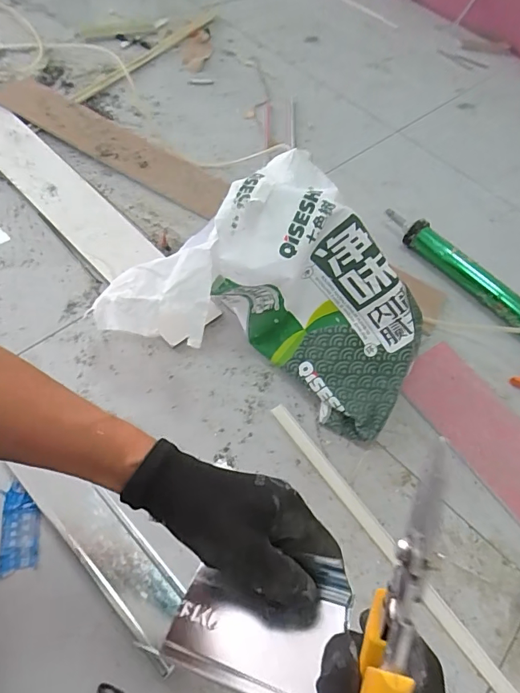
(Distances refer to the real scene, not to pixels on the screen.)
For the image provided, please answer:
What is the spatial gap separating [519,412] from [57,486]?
2.363ft

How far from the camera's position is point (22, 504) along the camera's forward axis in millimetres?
608

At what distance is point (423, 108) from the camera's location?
1.054 metres

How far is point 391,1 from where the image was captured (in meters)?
1.131

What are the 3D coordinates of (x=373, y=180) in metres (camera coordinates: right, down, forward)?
(0.252, -0.370, 1.017)

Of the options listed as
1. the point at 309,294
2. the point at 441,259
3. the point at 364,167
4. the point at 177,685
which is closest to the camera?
the point at 177,685

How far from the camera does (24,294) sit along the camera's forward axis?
0.788 meters

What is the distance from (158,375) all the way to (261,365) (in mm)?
170

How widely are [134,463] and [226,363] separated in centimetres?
48.7

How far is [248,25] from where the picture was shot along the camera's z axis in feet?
3.671

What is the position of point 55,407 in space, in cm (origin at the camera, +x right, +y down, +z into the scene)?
(-13.1, 3.9, 29.3)

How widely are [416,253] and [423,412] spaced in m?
0.331

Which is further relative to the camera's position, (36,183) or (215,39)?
(215,39)

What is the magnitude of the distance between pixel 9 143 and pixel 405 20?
979 millimetres

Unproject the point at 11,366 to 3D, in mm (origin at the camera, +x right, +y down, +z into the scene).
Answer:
(-164, 13, 301)

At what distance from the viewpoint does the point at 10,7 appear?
105.3 cm

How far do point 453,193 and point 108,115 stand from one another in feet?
2.591

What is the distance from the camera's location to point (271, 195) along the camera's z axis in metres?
0.631

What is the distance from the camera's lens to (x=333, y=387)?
0.716m

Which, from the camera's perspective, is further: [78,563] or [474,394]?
[474,394]

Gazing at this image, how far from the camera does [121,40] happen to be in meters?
1.093

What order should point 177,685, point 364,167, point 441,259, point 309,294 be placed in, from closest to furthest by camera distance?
point 177,685, point 309,294, point 441,259, point 364,167

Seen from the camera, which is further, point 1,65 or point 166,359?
point 1,65
